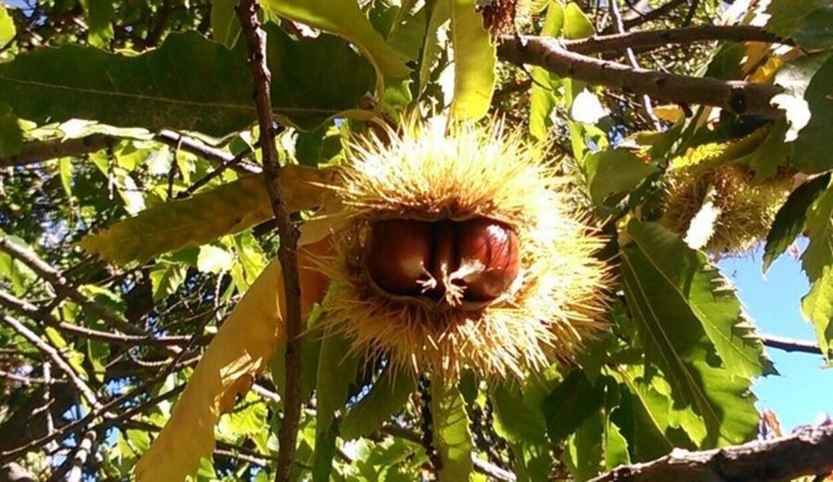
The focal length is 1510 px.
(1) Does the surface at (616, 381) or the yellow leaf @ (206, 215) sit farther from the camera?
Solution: The more distant is the surface at (616, 381).
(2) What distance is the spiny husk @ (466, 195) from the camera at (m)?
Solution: Around 0.455 m.
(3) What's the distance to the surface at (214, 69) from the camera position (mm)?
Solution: Depth: 477 mm.
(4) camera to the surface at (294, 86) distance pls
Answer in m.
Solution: Depth: 0.487 m.
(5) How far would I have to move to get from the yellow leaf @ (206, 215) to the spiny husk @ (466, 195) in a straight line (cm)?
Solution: Roughly 8.4 cm in a straight line.
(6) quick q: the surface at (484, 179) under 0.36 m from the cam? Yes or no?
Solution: no
